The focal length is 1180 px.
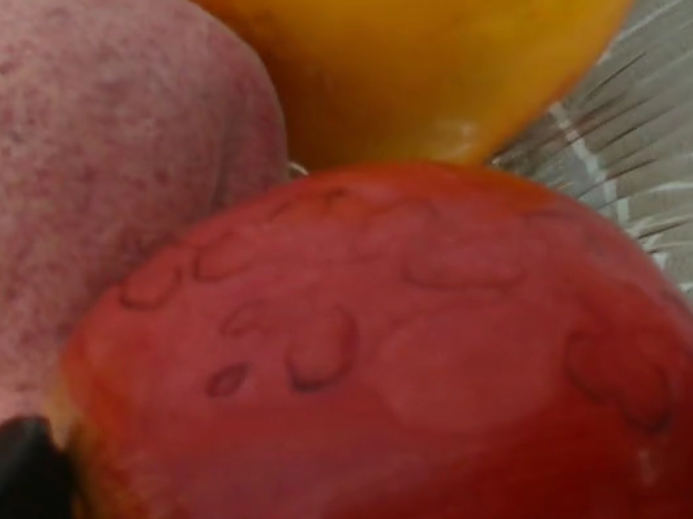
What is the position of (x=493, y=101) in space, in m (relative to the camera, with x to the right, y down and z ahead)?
(0.023, -0.024, 0.179)

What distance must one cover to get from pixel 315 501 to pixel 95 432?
2.5 cm

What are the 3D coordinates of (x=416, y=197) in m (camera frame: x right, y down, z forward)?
(0.007, -0.006, 0.113)

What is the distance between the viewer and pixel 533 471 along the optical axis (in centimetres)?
9.4

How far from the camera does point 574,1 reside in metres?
0.170

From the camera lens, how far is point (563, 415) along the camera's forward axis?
3.78 inches

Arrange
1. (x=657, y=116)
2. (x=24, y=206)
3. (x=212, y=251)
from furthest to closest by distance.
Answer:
(x=657, y=116) → (x=24, y=206) → (x=212, y=251)

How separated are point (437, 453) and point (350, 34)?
0.092 m

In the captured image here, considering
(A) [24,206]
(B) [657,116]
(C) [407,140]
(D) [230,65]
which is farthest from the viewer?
(B) [657,116]

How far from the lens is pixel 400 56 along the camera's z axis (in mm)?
172

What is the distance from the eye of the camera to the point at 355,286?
0.340 ft

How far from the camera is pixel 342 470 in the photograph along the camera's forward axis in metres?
0.094

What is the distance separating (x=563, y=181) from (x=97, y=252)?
0.126 metres

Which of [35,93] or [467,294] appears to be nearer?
[467,294]

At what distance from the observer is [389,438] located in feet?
0.309

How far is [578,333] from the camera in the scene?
0.331 feet

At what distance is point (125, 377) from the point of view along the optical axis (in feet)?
0.352

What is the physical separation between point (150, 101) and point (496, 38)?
52mm

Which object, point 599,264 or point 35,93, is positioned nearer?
point 599,264

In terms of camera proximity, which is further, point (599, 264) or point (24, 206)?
point (24, 206)

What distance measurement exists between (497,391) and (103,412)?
1.42 inches

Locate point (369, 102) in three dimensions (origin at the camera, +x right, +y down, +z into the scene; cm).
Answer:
(0.4, -2.4, 17.9)
